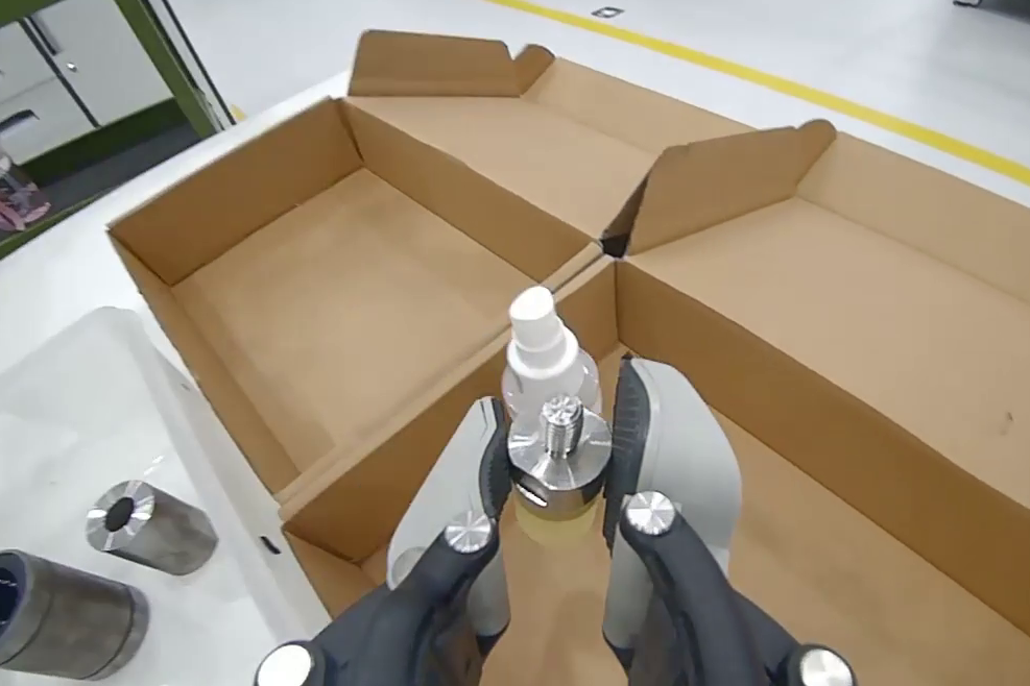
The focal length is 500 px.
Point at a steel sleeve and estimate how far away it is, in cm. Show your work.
Location: (153, 529)
Opposite edges: (140, 565), (165, 491)
Size in pixels = √((165 - 140)² + (565 - 491)²) = 78 px
True size ≈ 4.0 cm
Depth = focal length · true size / size in pixels = 500 · 4.0 / 78 = 25.6 cm
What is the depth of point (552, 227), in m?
0.30
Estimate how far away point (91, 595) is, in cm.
23.4
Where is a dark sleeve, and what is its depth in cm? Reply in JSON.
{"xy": [41, 612], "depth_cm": 20.9}
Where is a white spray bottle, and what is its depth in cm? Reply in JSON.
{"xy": [545, 359], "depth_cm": 17.4}
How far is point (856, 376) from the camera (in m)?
0.22
